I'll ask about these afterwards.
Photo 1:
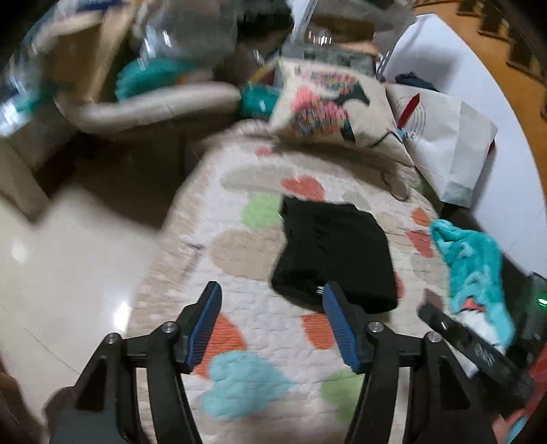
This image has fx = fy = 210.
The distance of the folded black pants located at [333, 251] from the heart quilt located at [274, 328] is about 122 mm.
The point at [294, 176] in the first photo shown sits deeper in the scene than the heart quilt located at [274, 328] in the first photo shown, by 207 mm.
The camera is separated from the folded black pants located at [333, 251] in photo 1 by 261 mm.
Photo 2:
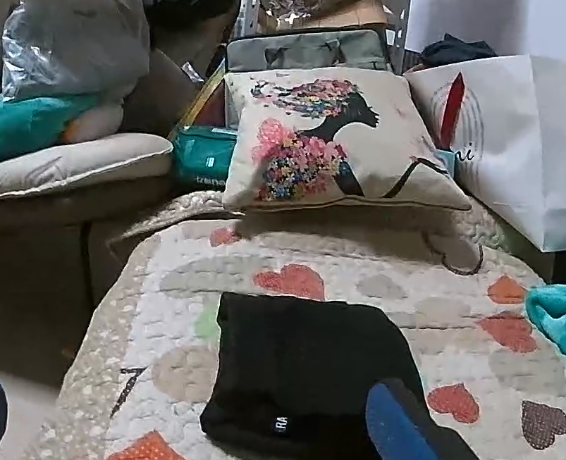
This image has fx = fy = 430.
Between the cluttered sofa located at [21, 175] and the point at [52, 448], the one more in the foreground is the point at [52, 448].
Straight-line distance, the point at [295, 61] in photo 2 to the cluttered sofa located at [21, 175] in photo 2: 647 mm.
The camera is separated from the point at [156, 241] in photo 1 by 651 mm.
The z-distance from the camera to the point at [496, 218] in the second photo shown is 775 mm.
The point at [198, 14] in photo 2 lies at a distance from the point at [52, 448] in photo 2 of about 1084 mm.
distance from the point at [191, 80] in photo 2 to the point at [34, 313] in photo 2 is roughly 695 mm
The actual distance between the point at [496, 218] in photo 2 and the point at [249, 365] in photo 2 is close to 642 mm.
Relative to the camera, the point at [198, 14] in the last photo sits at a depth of 1059 mm.
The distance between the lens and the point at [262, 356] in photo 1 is 208 mm.
